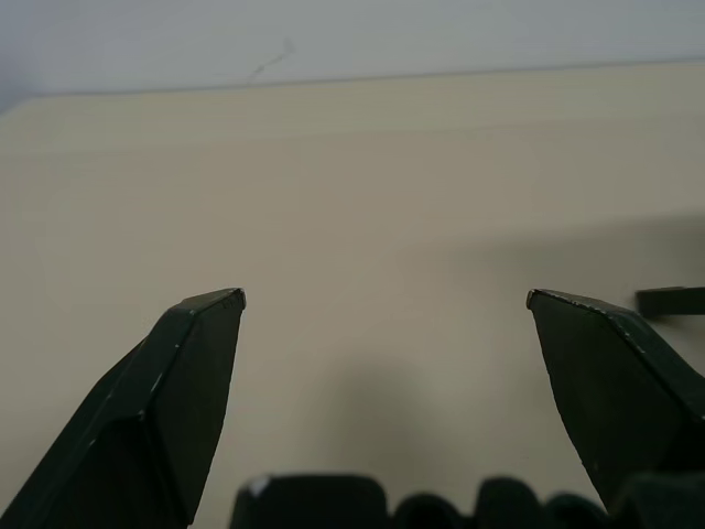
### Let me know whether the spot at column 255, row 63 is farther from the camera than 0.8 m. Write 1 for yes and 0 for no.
0

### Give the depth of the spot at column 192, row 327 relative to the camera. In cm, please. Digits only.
7.2

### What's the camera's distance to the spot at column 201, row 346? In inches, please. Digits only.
2.9

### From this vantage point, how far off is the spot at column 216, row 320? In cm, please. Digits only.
8.2

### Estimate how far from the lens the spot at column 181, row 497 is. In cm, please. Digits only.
6.5

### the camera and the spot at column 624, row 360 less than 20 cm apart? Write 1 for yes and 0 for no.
1

